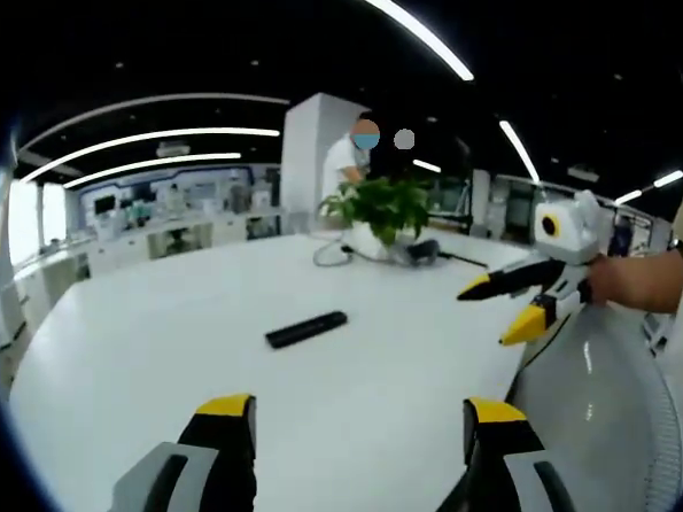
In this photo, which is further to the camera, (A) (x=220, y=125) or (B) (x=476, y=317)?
(A) (x=220, y=125)

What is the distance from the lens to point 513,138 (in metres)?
2.97

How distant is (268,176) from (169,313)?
168.67 inches

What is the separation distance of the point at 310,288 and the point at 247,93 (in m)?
4.09

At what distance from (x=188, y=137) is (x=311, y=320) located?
4.74m

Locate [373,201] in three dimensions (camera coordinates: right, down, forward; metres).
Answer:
(0.101, -0.176, 0.768)

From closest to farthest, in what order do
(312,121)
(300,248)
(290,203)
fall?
(300,248)
(312,121)
(290,203)

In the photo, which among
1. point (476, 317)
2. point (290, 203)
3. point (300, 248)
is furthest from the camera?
point (290, 203)

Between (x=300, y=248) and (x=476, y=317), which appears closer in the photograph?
(x=476, y=317)

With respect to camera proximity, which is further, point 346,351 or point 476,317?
point 476,317

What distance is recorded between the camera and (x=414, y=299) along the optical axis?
53.6cm

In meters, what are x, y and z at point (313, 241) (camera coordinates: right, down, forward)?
(-0.132, -0.069, 1.166)

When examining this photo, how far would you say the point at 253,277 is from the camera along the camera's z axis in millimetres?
661

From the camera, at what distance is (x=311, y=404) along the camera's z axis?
0.24m

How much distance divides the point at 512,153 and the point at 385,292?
431.8 cm

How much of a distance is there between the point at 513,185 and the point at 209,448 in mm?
4672

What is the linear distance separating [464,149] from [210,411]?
7.757 feet

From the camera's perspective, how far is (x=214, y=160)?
3.88 meters

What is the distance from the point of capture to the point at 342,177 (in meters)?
1.66

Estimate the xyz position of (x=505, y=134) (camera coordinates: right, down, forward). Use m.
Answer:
(2.730, -2.188, 3.115)

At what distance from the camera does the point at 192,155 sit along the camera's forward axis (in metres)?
3.59

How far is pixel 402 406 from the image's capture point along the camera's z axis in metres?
0.23

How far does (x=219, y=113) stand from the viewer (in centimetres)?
350.1
